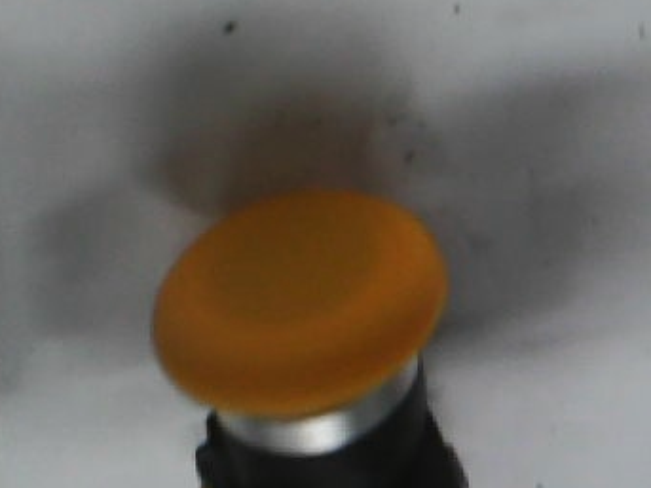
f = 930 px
1. Work out how far the point at (88,468) is from the camera's viewpoint. In cm, please. No need to be exact.
15
2. What's the distance to the point at (293,430) from the camera position? In cm, please. No need to be exact.
12
3. What is the distance between the camera and the point at (88,86)? In cm, please. No need to be exact.
12
4. Are the camera and the point at (526,479) separated by more than 10 cm? Yes or no?
yes
5. What depth does the camera see the point at (623,0) at? In cm, please. No need to be exact.
13
